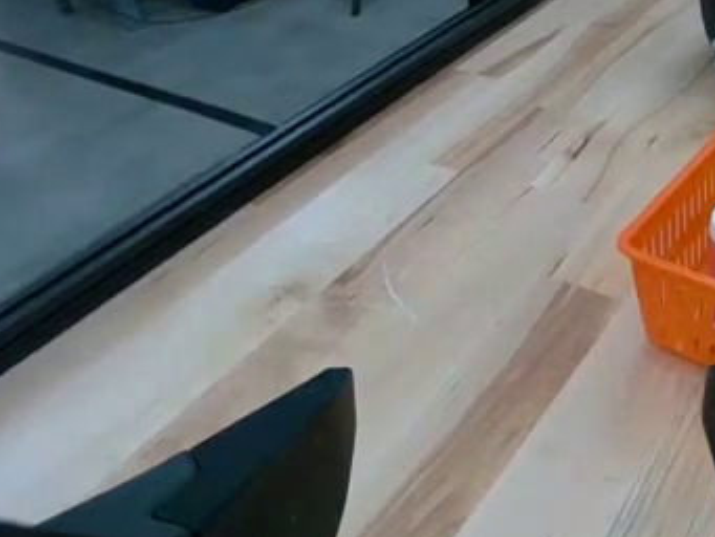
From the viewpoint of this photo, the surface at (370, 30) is 2.951 m away.
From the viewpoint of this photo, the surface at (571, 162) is 0.390 m away.
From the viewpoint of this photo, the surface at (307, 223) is 0.394 m away.
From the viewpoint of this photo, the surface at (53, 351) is 0.351 m away.
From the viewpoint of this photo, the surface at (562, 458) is 0.243 m away.
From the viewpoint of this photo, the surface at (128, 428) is 0.302 m away.
